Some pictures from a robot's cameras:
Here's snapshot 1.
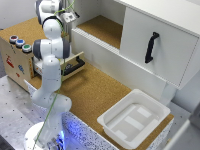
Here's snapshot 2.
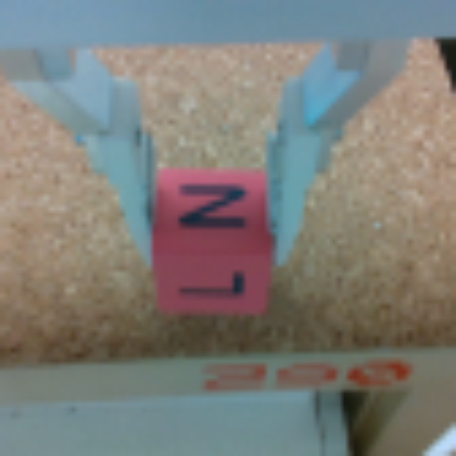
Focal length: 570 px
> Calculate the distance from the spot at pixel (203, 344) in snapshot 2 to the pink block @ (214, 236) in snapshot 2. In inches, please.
Approximately 1.7 inches.
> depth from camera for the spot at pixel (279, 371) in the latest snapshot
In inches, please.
Approximately 8.5 inches.
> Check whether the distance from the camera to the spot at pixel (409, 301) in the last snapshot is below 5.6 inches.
No.
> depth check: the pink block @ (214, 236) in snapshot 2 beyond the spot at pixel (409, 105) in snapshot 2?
No.
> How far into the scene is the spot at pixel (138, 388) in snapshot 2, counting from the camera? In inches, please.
Approximately 8.7 inches.
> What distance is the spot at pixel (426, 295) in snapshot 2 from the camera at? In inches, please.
Approximately 8.5 inches.
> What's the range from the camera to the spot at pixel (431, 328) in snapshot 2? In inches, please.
Approximately 8.2 inches.
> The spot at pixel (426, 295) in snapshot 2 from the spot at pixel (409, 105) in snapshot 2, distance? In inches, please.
Approximately 3.9 inches.
